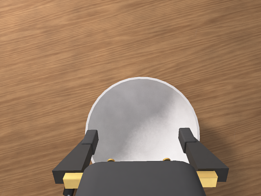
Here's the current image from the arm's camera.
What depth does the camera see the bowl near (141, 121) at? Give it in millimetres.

276 millimetres.

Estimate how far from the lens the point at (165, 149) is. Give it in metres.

0.263 metres.

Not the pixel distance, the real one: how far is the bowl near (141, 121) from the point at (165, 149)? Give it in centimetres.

5.3 centimetres.

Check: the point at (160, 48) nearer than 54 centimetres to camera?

Yep.

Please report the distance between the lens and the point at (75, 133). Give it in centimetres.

28.2 centimetres.

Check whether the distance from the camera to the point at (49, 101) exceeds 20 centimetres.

Yep.

